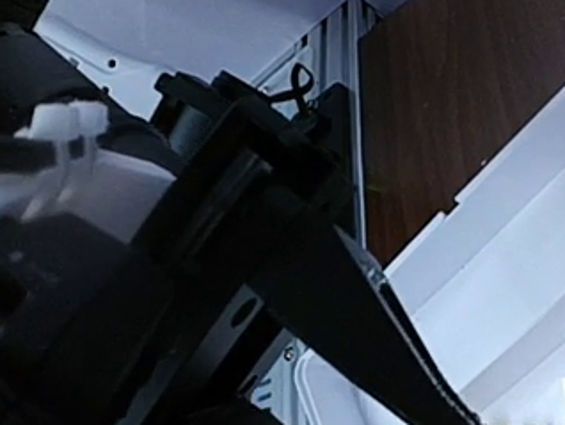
**What's the depth of the point at column 276, row 93 in this frame (centimeters)? Just the number.**
60.0

**Can you tell me whether the point at column 482, row 299 or the point at column 208, row 351 is closer to the camera?**
point at column 208, row 351

**What distance separates the point at column 269, row 280 from the camera (centimeters)? Just the number.**
11.6

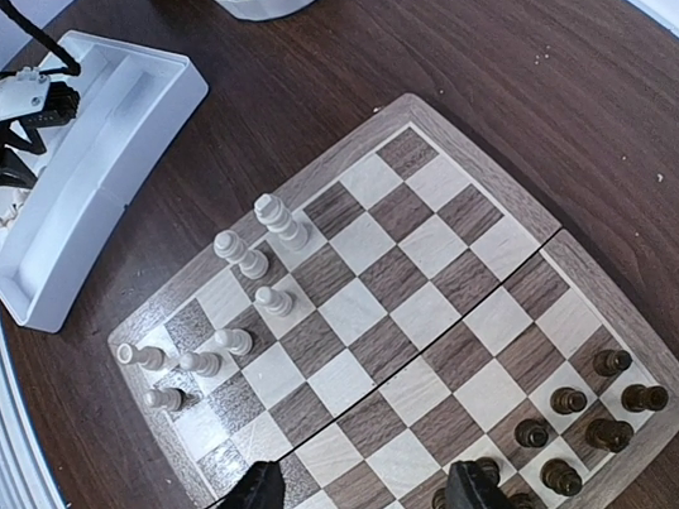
**What's the depth of the point at column 338, row 371 in this frame (centimeters)? Just the number.**
23.9

**Can you tell me whether the point at column 120, row 47 or the point at column 502, row 147 is closer to the camera?**
point at column 502, row 147

**What distance separates the point at column 15, row 42 from the camera (centimeters)? Just the number.**
55.3

